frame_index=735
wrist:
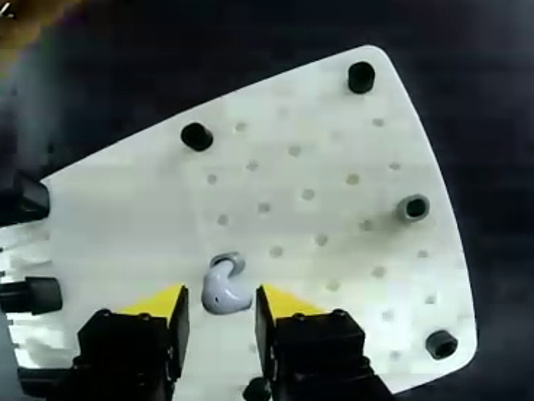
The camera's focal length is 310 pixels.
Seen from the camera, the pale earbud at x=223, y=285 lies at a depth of 10.3 centimetres.
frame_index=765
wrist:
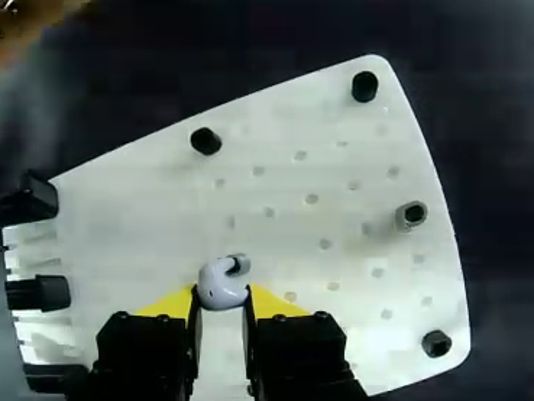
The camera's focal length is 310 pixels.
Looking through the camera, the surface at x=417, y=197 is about 12.5 centimetres away.
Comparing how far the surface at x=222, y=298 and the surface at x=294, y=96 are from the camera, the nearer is the surface at x=222, y=298.
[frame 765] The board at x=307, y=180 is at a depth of 13.7 centimetres.
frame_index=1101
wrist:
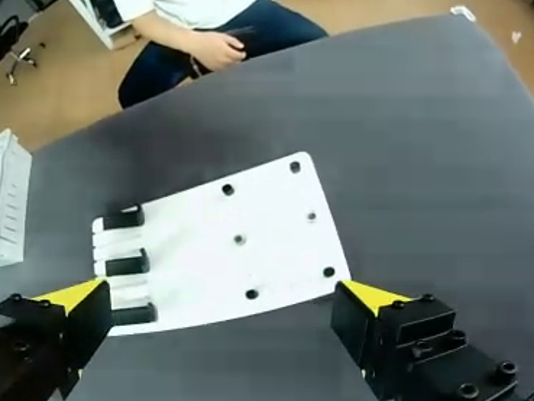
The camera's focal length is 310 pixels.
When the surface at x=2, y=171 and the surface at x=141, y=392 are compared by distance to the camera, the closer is the surface at x=141, y=392.
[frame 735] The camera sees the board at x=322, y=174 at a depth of 13.0 centimetres.
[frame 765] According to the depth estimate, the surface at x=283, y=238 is 13.6 centimetres from the camera.
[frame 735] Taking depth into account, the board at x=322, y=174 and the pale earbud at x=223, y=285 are 6.2 centimetres apart.
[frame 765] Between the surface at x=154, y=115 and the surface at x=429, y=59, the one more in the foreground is the surface at x=429, y=59.
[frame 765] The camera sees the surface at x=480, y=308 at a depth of 11.6 centimetres.
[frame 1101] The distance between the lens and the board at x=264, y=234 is 32.9 centimetres.
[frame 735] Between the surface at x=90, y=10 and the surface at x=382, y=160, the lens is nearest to the surface at x=382, y=160.
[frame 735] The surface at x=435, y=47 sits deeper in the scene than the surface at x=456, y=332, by 2.1 centimetres.
